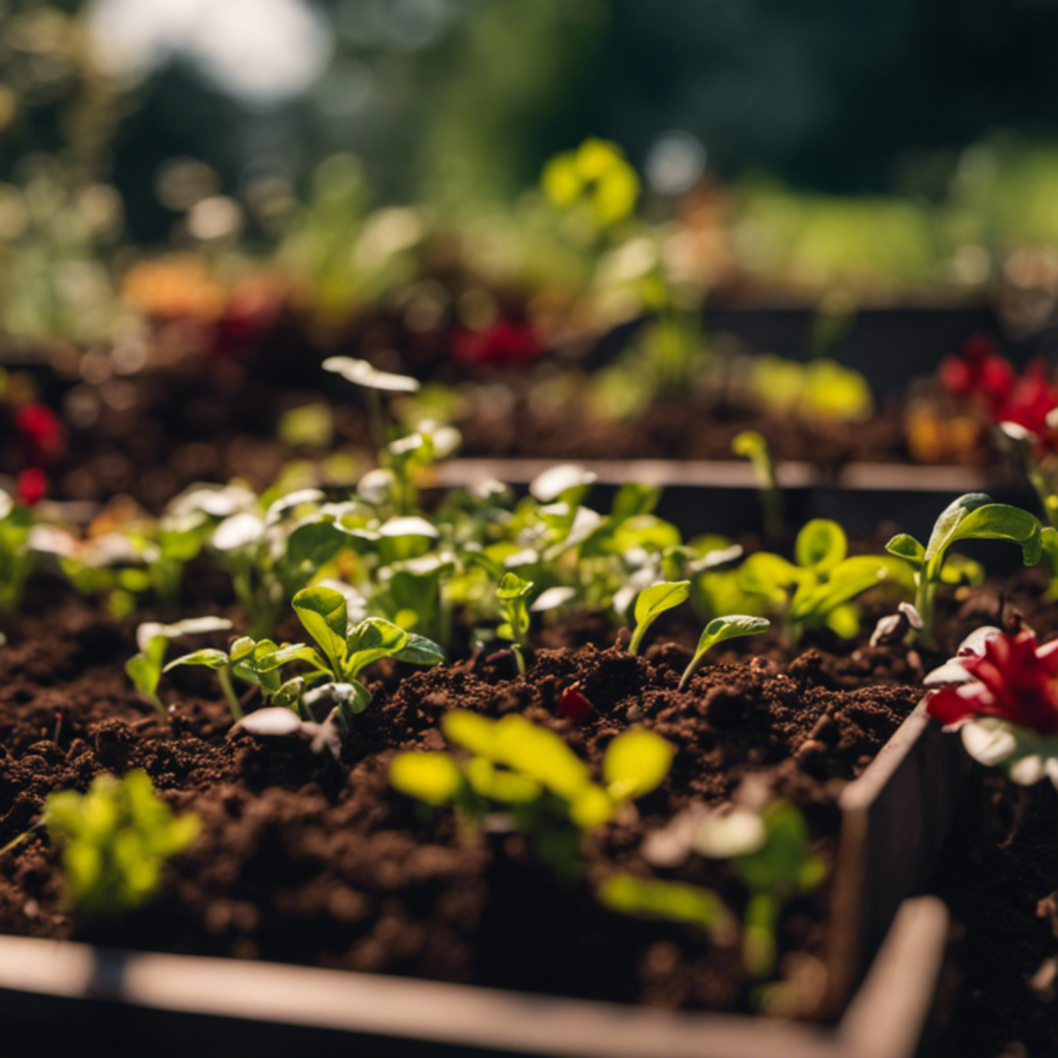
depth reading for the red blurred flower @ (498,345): 103.6 centimetres.
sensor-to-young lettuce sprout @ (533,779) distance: 41.8 centimetres.
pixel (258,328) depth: 116.9 centimetres.
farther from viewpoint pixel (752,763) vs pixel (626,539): Pixel (626,539).
